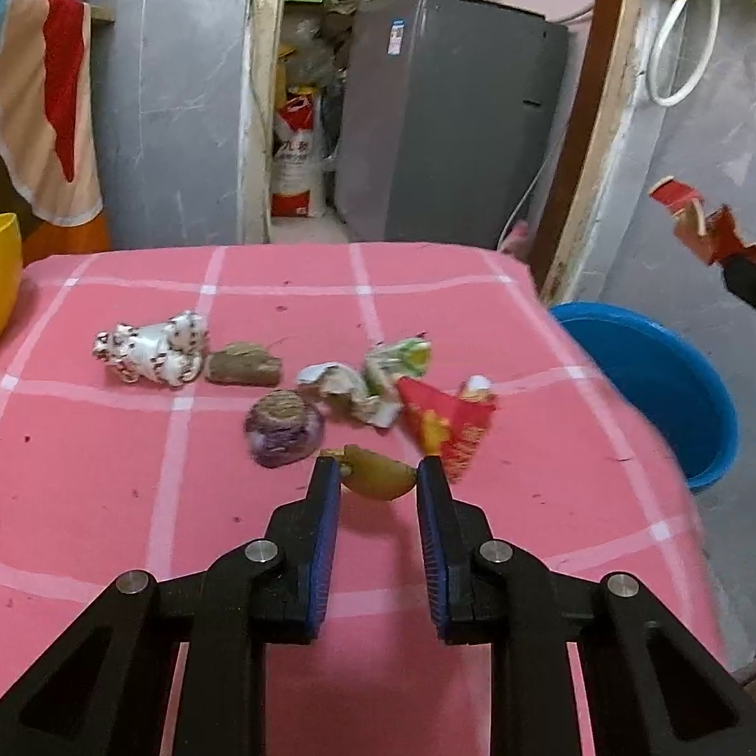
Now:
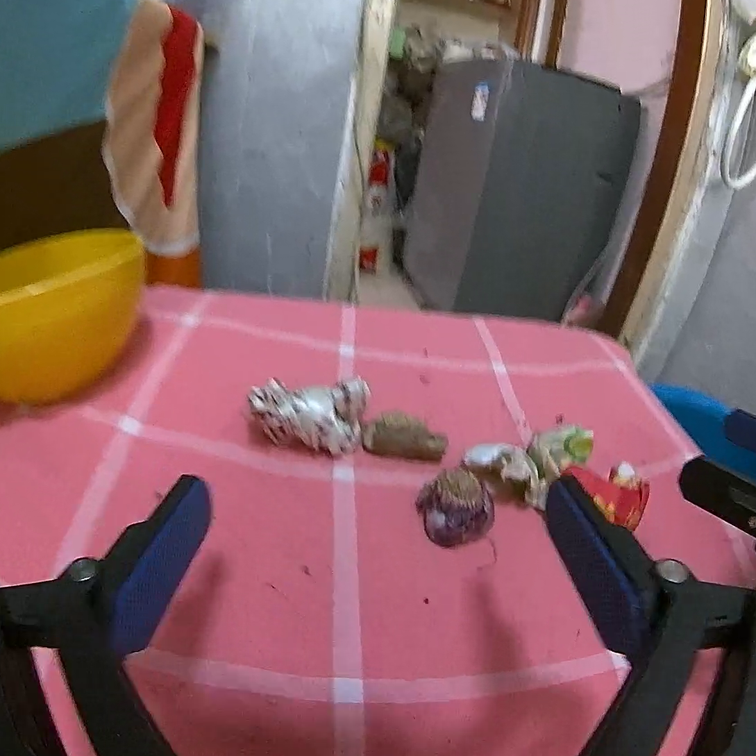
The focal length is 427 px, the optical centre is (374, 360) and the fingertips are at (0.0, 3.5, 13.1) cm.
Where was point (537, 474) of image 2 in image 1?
[365, 389]
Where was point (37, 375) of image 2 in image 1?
out of view
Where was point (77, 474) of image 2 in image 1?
out of view
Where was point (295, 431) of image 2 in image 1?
[136, 368]
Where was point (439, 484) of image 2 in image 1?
[258, 406]
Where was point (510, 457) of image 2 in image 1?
[332, 373]
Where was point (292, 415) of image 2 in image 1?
[128, 353]
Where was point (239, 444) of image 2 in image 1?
[96, 386]
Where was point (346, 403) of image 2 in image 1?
[176, 337]
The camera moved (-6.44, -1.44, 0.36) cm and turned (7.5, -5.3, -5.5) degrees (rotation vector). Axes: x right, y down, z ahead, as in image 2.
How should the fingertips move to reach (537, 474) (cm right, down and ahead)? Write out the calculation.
Same point in image 1: (365, 389)
Lens distortion: too large to triangulate
Depth by eye ≈ 18.5 cm
Right of the camera ≈ 7.6 cm
Down from the camera ≈ 5.3 cm
From the fingertips = (right, down, depth) - fingertips = (7.6, 5.3, 18.5) - (0.0, 3.5, 13.1) = (7.6, 1.8, 5.4) cm
Would the fingertips close on that exact spot? no
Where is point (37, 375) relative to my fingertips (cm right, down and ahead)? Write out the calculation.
Same point in image 1: out of view, so can't triangulate
Depth by eye ≈ 15.4 cm
Right of the camera ≈ -15.8 cm
Down from the camera ≈ 0.7 cm
From the fingertips = (right, down, depth) - fingertips = (-15.8, 0.7, 15.4) - (0.0, 3.5, 13.1) = (-15.8, -2.8, 2.3) cm
Would the fingertips close on that exact spot? no
